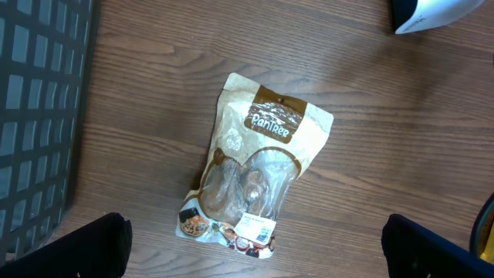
Q1. In the wrist camera image, does the bottle need to be moved right or left to be at the brown snack pouch?
A1. left

Q2. Quick one: down or up in the image to get the gripper lined up with the bottle?
A2. up

Q3. Ignoring left and right, is the brown snack pouch up or down from the bottle in the picture?
A3. down

